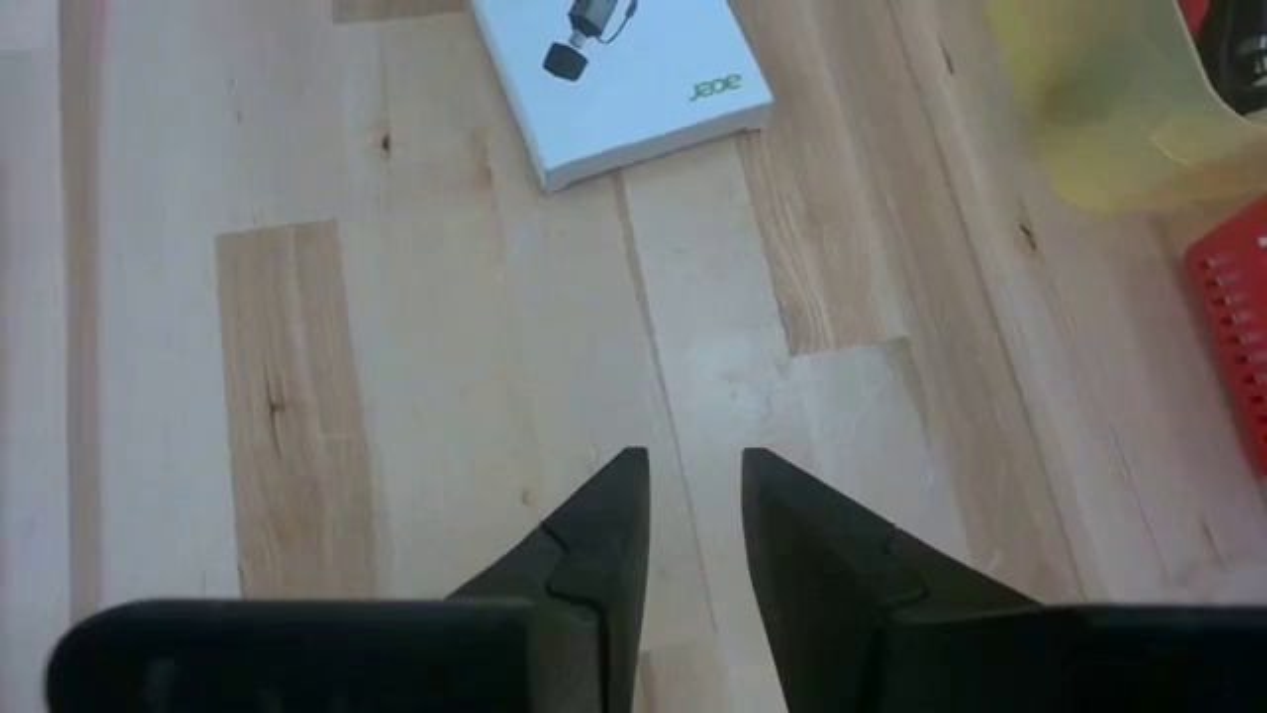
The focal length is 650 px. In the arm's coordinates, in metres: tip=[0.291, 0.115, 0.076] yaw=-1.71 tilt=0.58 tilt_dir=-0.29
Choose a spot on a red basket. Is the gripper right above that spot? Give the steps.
Red basket: pixel (1230, 254)
Spot straight below the gripper: (639, 483)
Offset right in the picture: about 0.196 m
Offset up in the picture: about 0.075 m
Picture right, in the arm's axes = (cos(yaw), sin(yaw)) = (cos(-1.71), sin(-1.71)) = (-0.139, -0.990)
Picture up, in the arm's axes = (-sin(yaw), cos(yaw)) = (0.990, -0.139)
Move = offset right * picture right + offset up * picture up = 0.196 * (-0.139, -0.990) + 0.075 * (0.990, -0.139) = (0.047, -0.204) m
New position = tip + move = (0.291, 0.115) + (0.047, -0.204) = (0.338, -0.089) m
Length of the move = sqrt(0.047^2 + (-0.204)^2) = 0.209 m
Lined up (within 0.02 m)? 0.209 >= 0.02, so no
